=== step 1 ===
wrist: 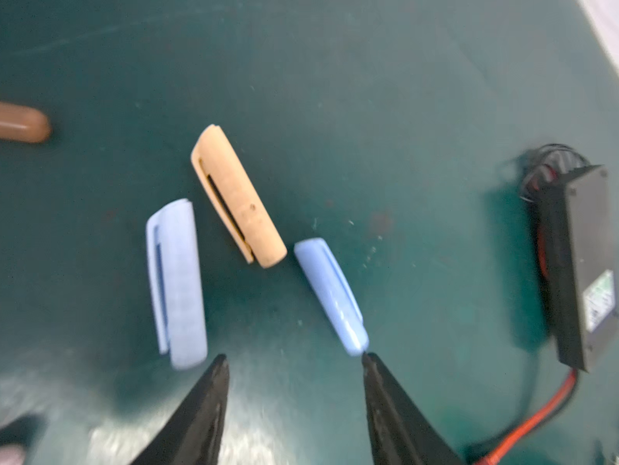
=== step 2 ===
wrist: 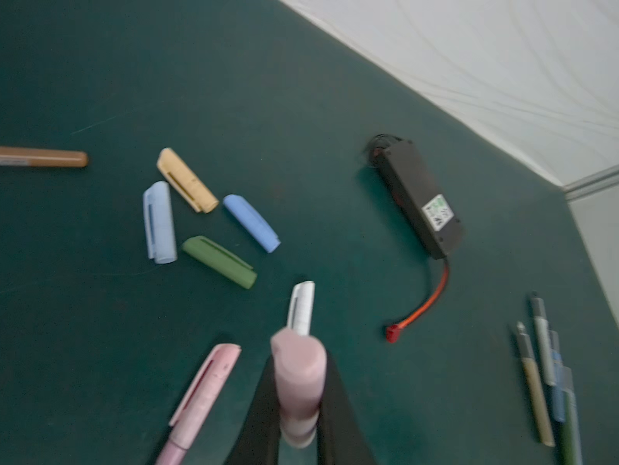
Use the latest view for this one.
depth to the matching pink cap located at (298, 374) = 71 mm
